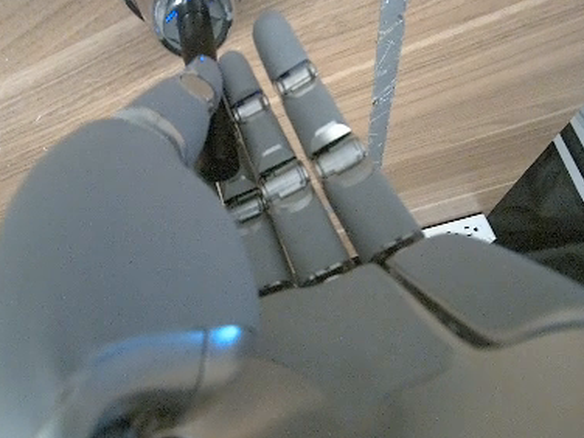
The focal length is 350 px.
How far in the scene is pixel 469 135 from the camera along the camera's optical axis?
0.44 meters

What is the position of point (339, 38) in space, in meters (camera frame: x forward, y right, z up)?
(0.255, 0.031, 0.118)

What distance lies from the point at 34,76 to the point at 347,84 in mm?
236

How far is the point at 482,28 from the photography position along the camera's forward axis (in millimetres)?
292

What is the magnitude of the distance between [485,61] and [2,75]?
37.4cm

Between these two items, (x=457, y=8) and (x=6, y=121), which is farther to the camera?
(x=457, y=8)

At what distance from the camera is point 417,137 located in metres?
0.41

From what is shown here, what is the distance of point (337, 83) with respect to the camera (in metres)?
0.29

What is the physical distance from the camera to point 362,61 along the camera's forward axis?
0.928ft

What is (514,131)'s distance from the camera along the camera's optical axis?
1.495 ft

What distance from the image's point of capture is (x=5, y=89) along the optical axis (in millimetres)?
198

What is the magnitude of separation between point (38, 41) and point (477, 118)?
0.41 m

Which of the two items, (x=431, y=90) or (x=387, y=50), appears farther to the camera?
(x=431, y=90)

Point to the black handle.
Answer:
[221,154]

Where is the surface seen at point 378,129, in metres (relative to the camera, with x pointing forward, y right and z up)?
(0.374, 0.083, 0.084)

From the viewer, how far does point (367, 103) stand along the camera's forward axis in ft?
1.08

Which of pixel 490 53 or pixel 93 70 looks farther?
pixel 490 53

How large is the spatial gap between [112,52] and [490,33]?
282 mm
